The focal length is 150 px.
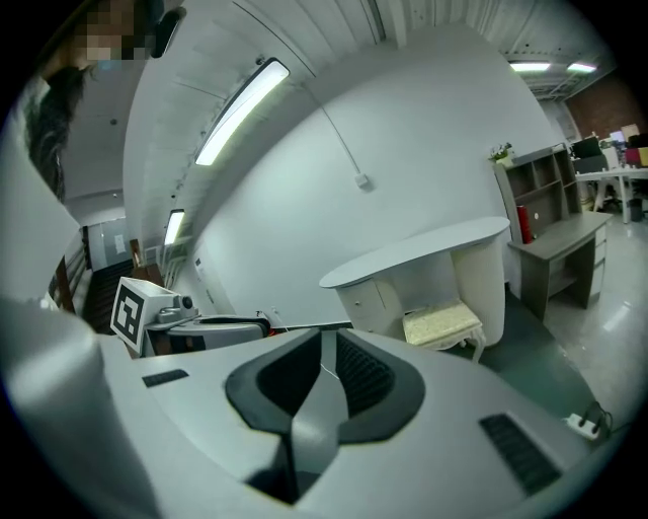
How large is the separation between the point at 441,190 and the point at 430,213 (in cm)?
18.8

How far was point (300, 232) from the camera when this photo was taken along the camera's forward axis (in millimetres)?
1489

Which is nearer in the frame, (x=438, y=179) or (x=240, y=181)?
(x=438, y=179)

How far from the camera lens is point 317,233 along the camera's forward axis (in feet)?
4.630

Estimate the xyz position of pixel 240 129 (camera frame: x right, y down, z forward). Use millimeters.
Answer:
(-978, -1452, 1313)

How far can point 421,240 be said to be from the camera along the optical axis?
866mm

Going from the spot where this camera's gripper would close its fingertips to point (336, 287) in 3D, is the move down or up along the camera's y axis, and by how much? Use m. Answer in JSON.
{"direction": "down", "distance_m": 0.122}

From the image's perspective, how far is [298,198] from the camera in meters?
1.403

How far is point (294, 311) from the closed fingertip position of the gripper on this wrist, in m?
1.853

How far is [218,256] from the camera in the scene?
2295mm

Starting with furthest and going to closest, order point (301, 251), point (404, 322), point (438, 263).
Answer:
point (301, 251), point (438, 263), point (404, 322)

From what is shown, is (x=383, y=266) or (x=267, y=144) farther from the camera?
(x=267, y=144)

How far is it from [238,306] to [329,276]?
7.142 ft

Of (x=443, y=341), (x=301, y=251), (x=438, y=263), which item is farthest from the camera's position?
(x=301, y=251)

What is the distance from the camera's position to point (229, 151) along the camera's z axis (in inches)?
60.61

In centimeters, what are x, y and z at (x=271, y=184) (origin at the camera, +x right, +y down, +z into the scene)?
(-57.5, -75.7, 149.1)

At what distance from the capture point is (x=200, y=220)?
91.18 inches

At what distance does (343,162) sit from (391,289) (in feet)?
3.414

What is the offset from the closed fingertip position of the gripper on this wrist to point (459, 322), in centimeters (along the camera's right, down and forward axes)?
(60.2, 24.5, 41.6)

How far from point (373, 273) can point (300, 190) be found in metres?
1.057

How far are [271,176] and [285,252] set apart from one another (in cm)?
83.1

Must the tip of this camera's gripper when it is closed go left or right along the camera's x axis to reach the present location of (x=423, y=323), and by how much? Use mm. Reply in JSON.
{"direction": "right", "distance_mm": 491}

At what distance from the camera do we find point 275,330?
210.3 cm

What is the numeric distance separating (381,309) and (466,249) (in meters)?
0.559

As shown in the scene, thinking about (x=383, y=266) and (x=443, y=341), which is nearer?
(x=443, y=341)

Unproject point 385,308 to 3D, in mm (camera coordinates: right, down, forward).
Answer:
(355, 315, 856)

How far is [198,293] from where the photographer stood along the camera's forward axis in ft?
10.598
